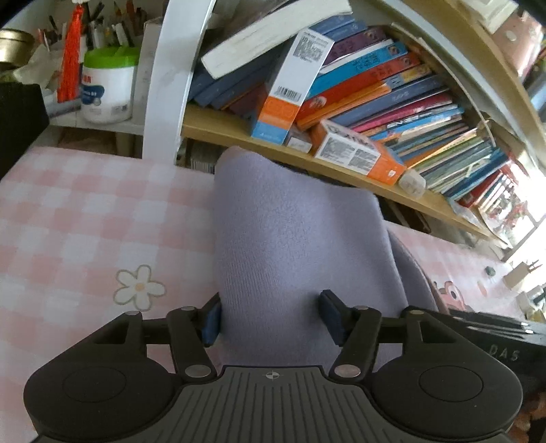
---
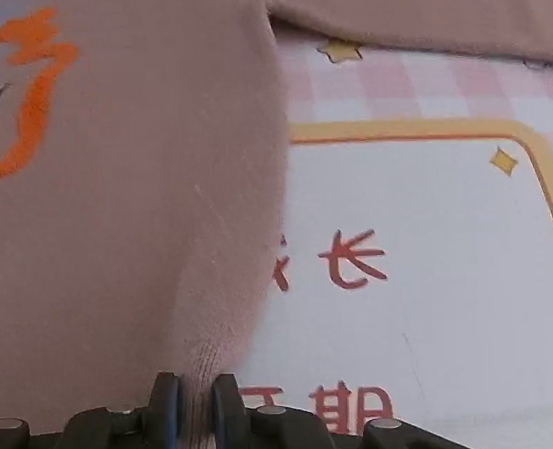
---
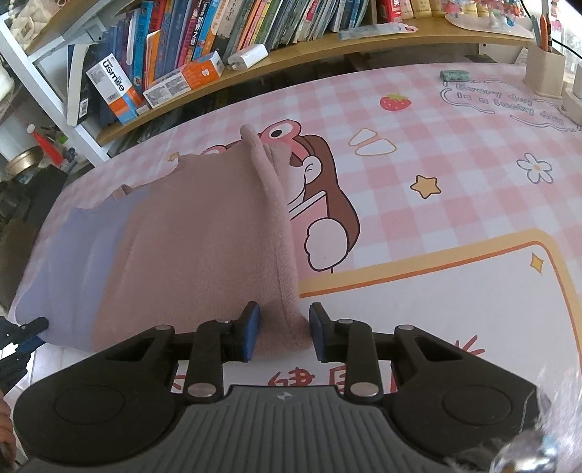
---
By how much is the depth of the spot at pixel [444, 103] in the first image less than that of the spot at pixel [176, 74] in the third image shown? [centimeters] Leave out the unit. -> 8.4
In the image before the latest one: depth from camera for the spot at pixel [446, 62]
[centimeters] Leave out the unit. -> 27.3
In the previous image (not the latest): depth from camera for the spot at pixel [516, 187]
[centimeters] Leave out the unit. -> 21.8
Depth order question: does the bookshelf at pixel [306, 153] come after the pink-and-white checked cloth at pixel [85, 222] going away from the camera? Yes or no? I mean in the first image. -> yes
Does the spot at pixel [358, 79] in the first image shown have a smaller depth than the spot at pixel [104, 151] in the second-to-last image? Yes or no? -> no
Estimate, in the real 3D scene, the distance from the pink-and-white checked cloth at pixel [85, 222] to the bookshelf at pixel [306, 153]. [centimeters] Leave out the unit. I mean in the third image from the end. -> 26.3
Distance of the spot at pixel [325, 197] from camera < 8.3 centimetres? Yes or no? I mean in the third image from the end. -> no
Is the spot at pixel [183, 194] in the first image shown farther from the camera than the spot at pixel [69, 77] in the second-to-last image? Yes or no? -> no
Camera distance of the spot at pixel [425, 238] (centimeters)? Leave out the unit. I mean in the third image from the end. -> 38.5
